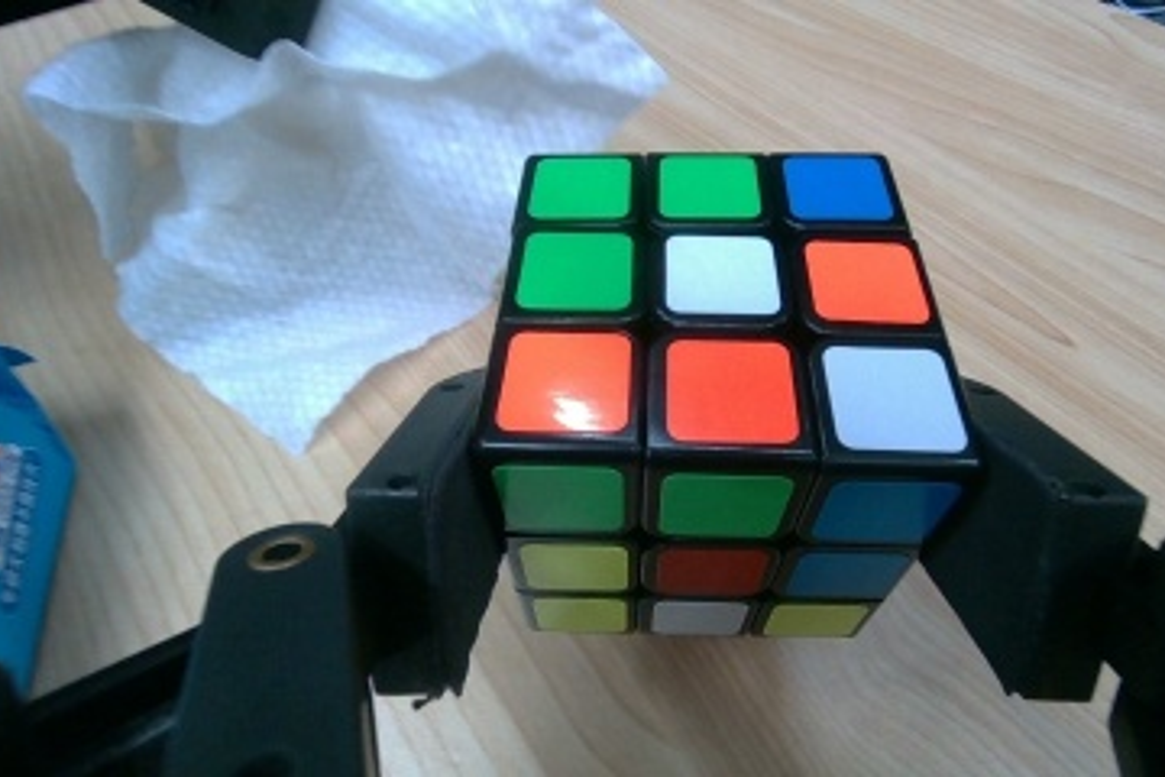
If you tore the picture into two strips with a vertical tear separating the tissue at (331, 208) from the cube at (726, 348), which strip would the cube at (726, 348) be on, the right or left strip? right
If the blue wet-wipe pack at (1, 519) were moved to exactly where the cube at (726, 348) is, would it look bigger in the photo? yes
If a banner gradually covered the image from the bottom up, which of the tissue at (331, 208) or the cube at (726, 348) would be hidden first? the cube
To reach the cube at (726, 348) starting at the tissue at (331, 208), which would be the wrong way to move in the image, right or left? left
